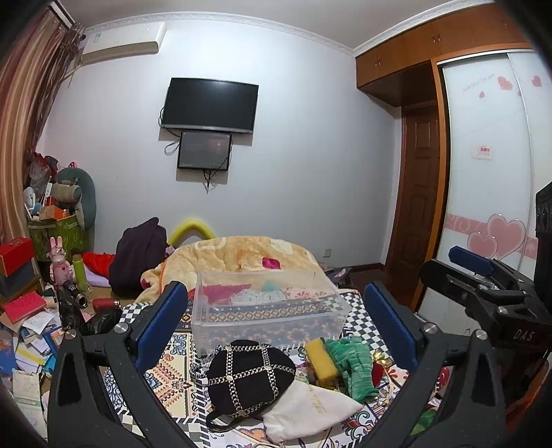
Q: Estimate the camera's range to point 380,185.
A) 122 centimeters
B) 222 centimeters
A: B) 222 centimeters
Q: What distance separates point 276,405 from the camera?
A) 10 centimeters
B) 5 centimeters
C) 34 centimeters
D) 18 centimeters
A: D) 18 centimeters
Q: Find the distance between point 413,244 and the camera.
A) 197 centimeters
B) 91 centimeters
A: A) 197 centimeters
Q: Estimate the distance between the camera and point 176,126.
A) 137 centimeters
B) 93 centimeters
A: A) 137 centimeters
Q: Is point 239,172 farther from the camera than point 339,393, or is it the other way around?
A) point 239,172
B) point 339,393
A: A) point 239,172
Q: What's the distance between point 339,393 and point 413,244?
A) 228 centimeters
B) 93 centimeters
C) 357 centimeters
D) 146 centimeters
A: A) 228 centimeters
